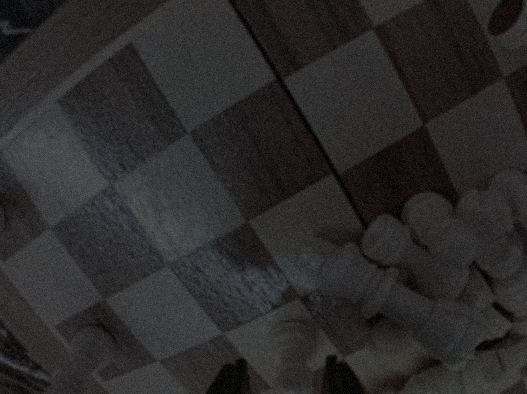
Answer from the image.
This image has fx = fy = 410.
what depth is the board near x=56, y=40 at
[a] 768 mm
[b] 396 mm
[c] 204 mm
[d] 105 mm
[d]

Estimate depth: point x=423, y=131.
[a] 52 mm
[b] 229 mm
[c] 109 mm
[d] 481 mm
[c]

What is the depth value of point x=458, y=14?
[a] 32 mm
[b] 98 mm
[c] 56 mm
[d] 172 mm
[b]

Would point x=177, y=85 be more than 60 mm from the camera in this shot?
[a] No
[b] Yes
[b]

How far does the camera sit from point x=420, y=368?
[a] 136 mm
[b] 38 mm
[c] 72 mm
[a]

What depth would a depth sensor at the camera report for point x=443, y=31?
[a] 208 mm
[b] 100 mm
[b]

